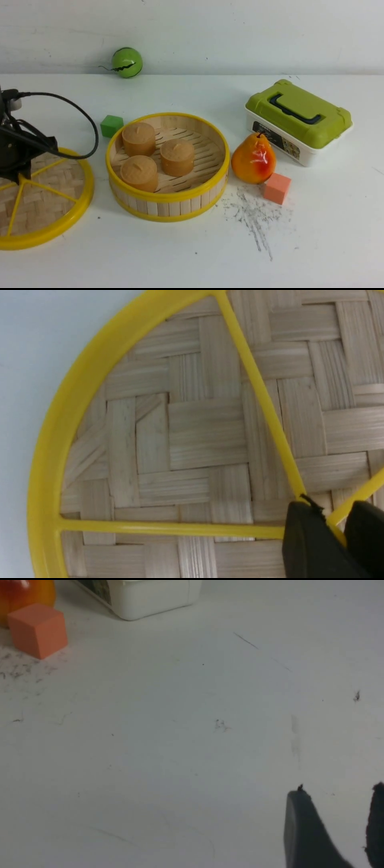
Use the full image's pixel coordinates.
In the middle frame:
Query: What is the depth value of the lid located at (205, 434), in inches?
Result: 5.5
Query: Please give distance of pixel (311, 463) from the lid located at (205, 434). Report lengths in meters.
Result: 0.040
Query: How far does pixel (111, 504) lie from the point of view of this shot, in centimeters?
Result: 14.4
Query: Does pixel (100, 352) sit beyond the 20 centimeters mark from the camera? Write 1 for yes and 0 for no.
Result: 0
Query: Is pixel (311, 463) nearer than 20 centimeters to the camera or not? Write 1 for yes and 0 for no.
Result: 1
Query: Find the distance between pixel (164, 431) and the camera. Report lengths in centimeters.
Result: 14.2
